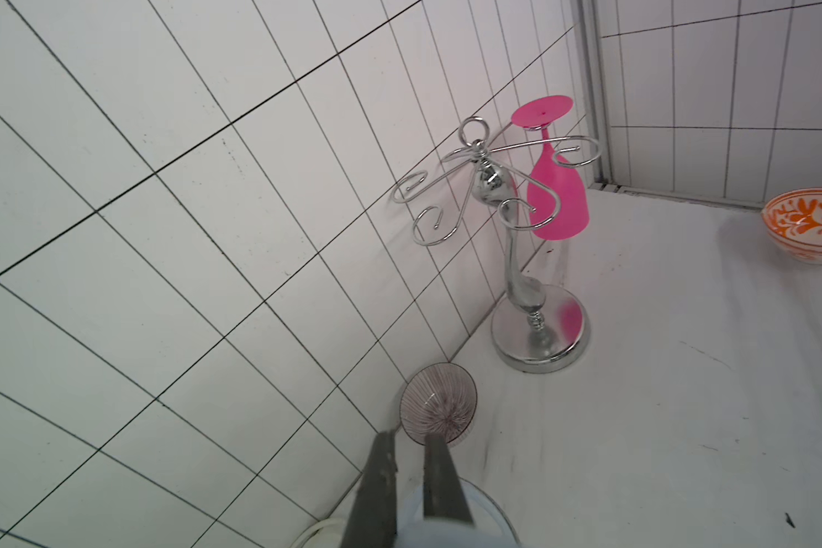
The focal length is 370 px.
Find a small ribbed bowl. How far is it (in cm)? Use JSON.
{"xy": [439, 398], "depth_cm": 54.1}
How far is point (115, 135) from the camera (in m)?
0.30
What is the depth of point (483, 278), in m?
0.64
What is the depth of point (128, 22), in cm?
29.2
